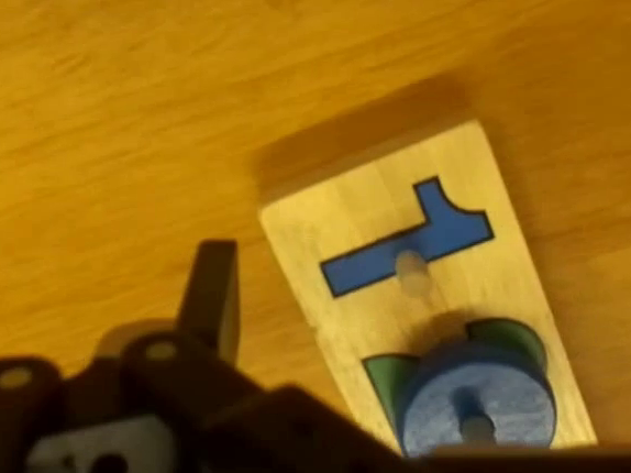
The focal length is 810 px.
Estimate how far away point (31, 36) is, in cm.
17.9
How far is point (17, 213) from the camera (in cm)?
19.3
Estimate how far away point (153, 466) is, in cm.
11.5
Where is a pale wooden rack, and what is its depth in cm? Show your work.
Location: (510, 276)
Edges: (327, 361), (538, 278)
Apparent span = sqrt((538 - 327)^2 + (361 - 278)^2) = 227 px
True span: about 5.4 cm
Depth = focal length * true span / apparent span = 810 * 5.4 / 227 = 19.3 cm
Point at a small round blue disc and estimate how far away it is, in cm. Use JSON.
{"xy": [495, 389], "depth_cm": 18.6}
